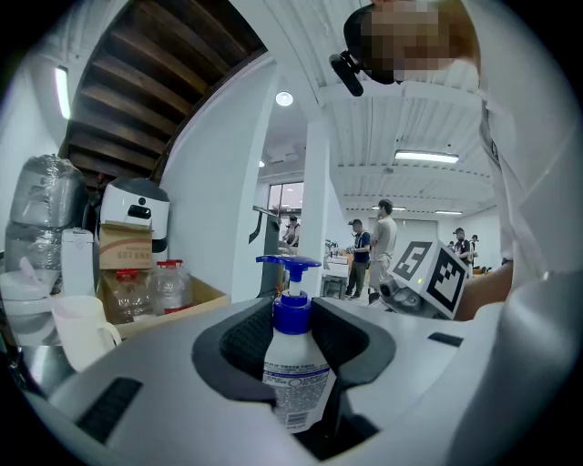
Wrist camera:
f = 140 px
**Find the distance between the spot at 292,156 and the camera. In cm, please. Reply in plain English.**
From where the picture was taken, the spot at 292,156 is about 340.6 cm away.

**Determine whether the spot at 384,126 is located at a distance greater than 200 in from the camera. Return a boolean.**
false

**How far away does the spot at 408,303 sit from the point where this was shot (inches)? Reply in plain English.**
The z-distance from the camera to the spot at 408,303 is 4.5 in.

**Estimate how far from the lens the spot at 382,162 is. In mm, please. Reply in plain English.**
The distance between the lens and the spot at 382,162 is 2456 mm.

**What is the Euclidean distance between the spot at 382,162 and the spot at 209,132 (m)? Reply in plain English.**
The vector from the spot at 382,162 to the spot at 209,132 has a length of 3.136 m.

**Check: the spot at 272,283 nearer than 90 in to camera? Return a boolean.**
true

